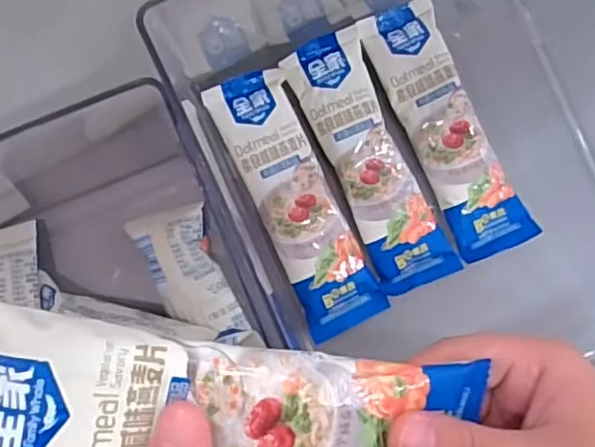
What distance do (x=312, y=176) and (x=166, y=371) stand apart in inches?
9.02

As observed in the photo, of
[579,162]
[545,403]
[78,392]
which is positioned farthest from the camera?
[579,162]

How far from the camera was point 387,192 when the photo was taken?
0.388 metres

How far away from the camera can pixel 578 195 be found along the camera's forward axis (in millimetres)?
430

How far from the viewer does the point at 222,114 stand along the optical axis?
0.378 m

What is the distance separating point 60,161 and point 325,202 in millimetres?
172

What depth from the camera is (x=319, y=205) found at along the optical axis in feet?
1.268

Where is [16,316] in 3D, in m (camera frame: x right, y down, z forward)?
(-0.076, 0.025, 0.168)

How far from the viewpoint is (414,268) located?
1.294 ft

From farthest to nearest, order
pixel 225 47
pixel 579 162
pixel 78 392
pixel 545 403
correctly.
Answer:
pixel 579 162 > pixel 225 47 > pixel 545 403 > pixel 78 392

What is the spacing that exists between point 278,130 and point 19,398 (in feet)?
0.808

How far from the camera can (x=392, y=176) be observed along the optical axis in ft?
1.288

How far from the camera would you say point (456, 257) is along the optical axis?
15.55 inches

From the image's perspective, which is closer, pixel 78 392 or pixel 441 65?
pixel 78 392

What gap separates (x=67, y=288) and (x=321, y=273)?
16.6 centimetres

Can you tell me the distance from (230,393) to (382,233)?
0.750 feet

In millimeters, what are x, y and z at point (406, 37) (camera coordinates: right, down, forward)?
(70, -118, 388)

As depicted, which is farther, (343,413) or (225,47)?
(225,47)

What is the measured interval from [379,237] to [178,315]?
0.440 feet

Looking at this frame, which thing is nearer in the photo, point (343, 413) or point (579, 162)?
point (343, 413)

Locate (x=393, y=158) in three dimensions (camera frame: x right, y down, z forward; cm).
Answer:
(6.2, -4.2, 39.5)

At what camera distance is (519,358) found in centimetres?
21.8

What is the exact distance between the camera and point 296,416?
18.3cm
